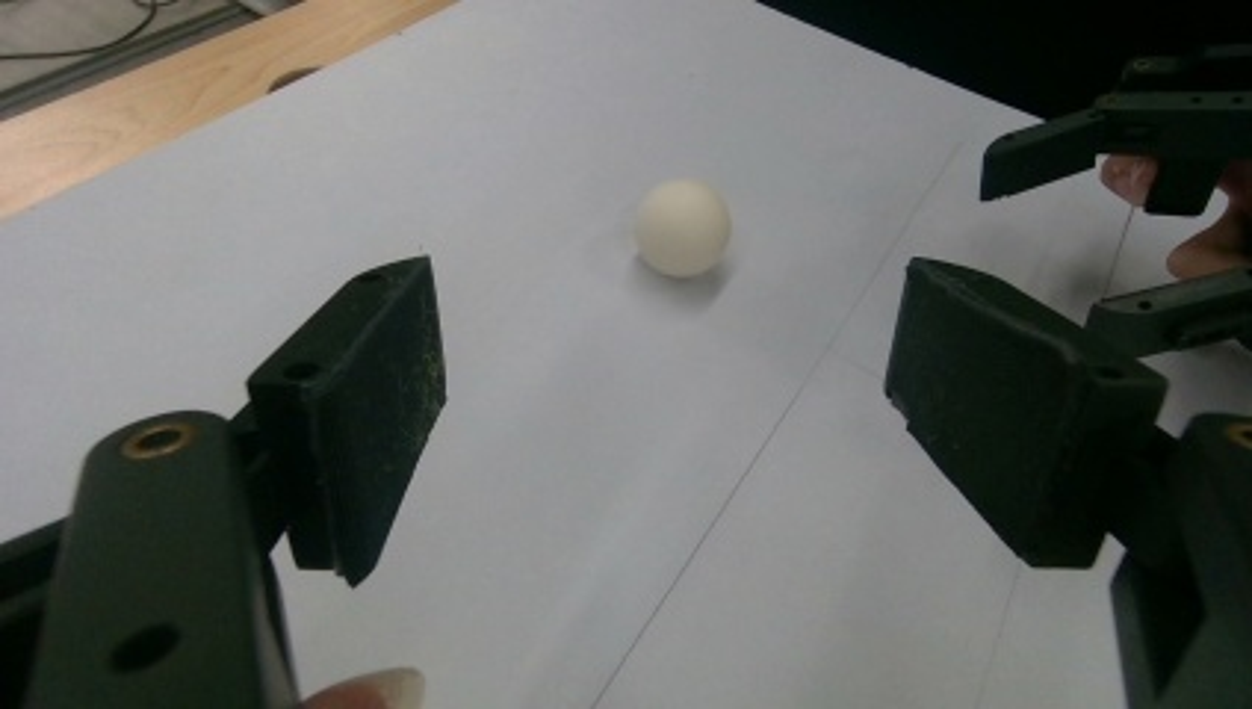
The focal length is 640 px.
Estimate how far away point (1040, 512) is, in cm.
7.9
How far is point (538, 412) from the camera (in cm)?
23.1
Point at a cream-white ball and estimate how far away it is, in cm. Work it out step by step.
Pixel: (683, 214)
Edge pixels: (683, 181), (683, 276)
Apparent span = 276 - 181 = 95 px
Physical span: about 3.7 cm
Depth = focal length * physical span / apparent span = 640 * 3.7 / 95 = 24.9 cm
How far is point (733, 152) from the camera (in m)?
0.338
